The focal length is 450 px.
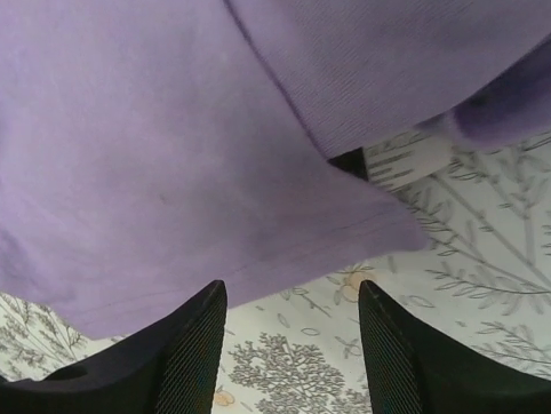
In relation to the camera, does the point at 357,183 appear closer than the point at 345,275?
Yes

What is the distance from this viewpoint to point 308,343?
188mm

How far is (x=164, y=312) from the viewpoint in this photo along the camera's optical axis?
0.21 m

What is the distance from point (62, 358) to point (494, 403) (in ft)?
0.93

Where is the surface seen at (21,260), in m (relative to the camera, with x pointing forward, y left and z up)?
(0.229, 0.128, -0.027)

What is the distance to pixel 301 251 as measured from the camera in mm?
161

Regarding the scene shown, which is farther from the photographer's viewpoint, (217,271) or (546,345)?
(217,271)

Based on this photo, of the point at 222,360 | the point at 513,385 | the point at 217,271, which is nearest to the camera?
the point at 513,385

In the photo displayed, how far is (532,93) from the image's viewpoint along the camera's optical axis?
0.10m

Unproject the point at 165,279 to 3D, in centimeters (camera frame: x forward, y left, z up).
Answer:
(19.8, 4.8, -3.2)

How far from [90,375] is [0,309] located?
24.0 cm

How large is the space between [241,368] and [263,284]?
60mm

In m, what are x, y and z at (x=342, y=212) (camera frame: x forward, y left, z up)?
(0.142, -0.021, -0.002)

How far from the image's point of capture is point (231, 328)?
20.1 centimetres

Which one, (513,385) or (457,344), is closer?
(513,385)

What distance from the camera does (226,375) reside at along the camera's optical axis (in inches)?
8.70

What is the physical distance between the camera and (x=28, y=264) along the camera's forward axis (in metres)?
0.23

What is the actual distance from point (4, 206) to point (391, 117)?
18.3cm

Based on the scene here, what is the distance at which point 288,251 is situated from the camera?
6.42 inches

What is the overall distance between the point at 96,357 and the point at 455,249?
0.11 metres

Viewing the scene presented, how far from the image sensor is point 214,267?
0.18m

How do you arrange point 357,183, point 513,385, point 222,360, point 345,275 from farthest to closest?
1. point 222,360
2. point 345,275
3. point 357,183
4. point 513,385

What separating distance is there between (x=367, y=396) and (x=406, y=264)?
0.246ft
